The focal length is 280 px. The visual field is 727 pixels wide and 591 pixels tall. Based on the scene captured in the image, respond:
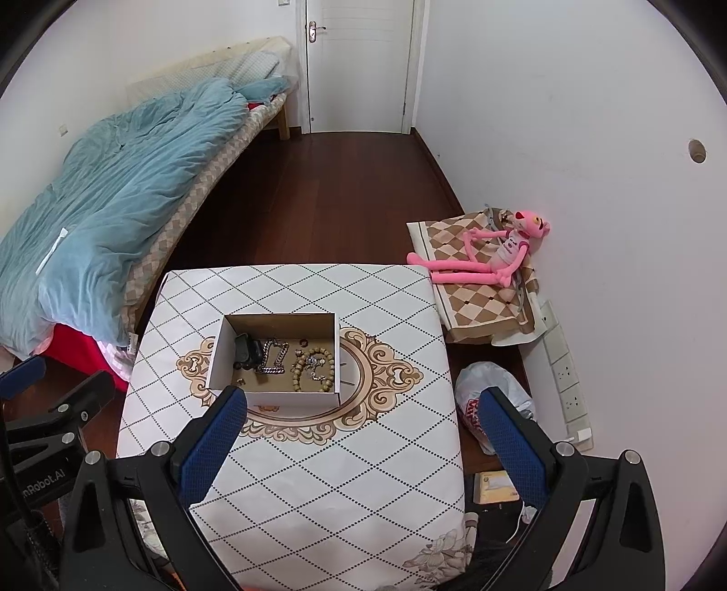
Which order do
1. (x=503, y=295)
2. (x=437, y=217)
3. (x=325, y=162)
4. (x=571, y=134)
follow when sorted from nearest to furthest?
(x=571, y=134) → (x=503, y=295) → (x=437, y=217) → (x=325, y=162)

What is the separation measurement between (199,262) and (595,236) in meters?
1.50

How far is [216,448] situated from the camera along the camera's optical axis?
3.14 inches

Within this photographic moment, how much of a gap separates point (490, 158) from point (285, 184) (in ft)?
3.84

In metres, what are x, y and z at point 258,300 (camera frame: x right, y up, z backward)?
(-0.191, 0.015, -0.497)

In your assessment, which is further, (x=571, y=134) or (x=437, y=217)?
(x=437, y=217)

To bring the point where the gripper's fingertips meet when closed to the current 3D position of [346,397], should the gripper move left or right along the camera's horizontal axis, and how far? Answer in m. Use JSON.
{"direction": "left", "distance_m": 0.025}

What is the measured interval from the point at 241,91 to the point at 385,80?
113.6cm

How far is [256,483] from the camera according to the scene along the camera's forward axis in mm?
317

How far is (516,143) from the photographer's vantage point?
2.441ft

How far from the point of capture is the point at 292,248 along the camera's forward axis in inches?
47.96

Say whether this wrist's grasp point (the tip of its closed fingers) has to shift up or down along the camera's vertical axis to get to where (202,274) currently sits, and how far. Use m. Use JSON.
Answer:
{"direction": "up", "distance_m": 0.111}

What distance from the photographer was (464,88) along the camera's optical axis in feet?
3.36

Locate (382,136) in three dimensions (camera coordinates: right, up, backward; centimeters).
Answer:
(17.5, 147.2, -206.0)

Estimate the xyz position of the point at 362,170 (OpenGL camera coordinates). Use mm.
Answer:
(4, 901, -1667)

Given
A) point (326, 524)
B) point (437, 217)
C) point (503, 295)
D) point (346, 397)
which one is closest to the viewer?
point (326, 524)

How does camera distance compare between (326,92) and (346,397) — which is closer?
(346,397)

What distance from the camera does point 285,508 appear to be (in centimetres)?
30.1

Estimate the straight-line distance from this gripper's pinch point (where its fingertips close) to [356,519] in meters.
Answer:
0.30

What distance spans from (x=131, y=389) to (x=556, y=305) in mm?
1031

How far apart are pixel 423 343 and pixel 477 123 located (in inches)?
44.51

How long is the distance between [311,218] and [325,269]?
905 mm

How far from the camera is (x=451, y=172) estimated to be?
140.7 centimetres

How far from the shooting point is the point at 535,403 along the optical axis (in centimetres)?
72.8

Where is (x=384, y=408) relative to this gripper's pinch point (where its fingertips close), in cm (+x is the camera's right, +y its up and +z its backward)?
(3.2, -11.0, -26.4)

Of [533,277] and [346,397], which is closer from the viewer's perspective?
[346,397]

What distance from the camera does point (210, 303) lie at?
489 millimetres
